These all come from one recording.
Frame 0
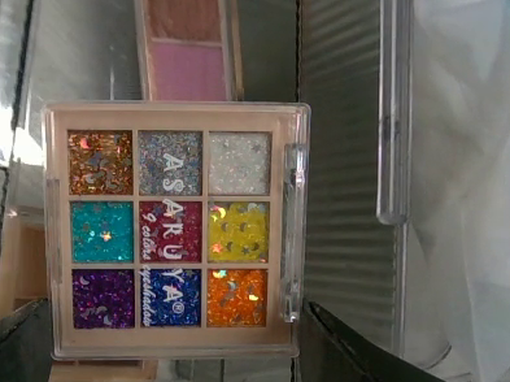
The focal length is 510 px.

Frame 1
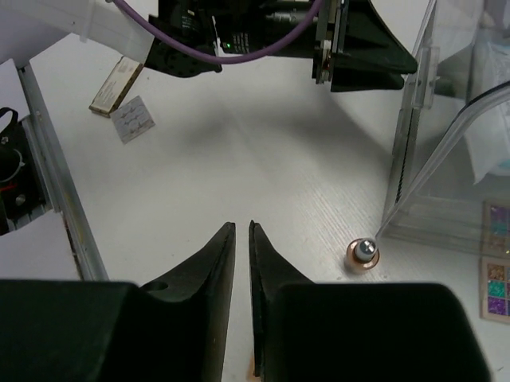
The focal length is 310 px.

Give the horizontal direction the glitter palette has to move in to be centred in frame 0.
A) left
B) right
B
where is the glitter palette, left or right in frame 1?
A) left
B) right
B
